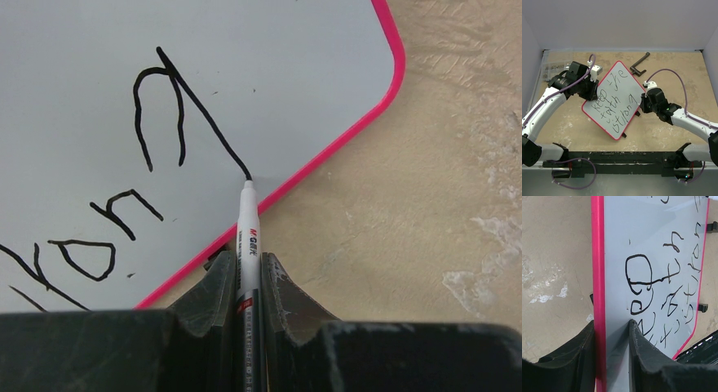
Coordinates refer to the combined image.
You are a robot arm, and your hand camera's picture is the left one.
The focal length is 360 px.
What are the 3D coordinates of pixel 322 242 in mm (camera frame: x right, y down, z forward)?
(38, 29, 217)

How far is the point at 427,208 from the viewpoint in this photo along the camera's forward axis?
0.209 meters

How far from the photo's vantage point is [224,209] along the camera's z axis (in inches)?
7.46

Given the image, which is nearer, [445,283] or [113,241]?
[113,241]

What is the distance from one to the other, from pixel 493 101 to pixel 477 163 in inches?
1.45

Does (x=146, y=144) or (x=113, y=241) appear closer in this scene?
(x=146, y=144)

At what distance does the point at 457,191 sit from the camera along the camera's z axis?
20.7 centimetres

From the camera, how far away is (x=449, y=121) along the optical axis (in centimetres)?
20.9

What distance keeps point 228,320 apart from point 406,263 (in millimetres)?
165

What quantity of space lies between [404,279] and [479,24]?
0.155m

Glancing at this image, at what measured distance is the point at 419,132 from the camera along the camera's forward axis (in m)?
0.211

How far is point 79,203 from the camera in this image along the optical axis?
0.163 m

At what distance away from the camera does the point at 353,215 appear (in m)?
0.215

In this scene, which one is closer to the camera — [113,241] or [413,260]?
[113,241]

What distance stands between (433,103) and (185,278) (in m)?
0.185

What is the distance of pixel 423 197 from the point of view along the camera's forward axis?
0.210m

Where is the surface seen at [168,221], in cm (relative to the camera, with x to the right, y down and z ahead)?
(-4.8, 1.3, 18.4)
